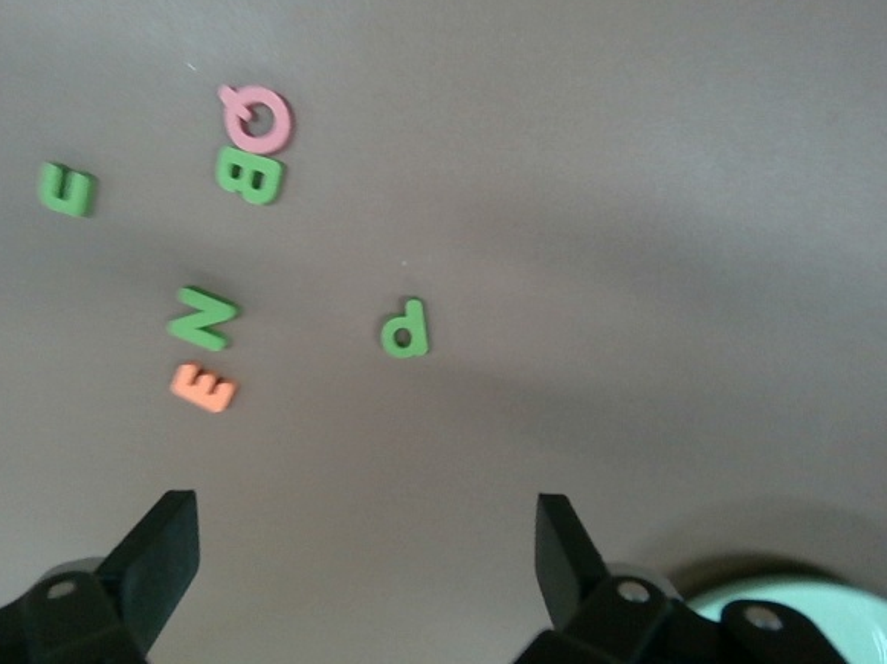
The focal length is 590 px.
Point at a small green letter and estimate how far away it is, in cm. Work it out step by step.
Location: (403, 332)
Opposite edges: (382, 330), (424, 326)
Apparent size = sqrt((424 - 382)^2 + (330 - 326)^2) = 42 px
Physical size: about 2.4 cm
Distance = focal length * physical size / apparent size = 590 * 2.4 / 42 = 33.7 cm
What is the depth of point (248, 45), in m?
0.295
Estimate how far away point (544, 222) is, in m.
0.315
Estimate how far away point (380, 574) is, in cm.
38.5
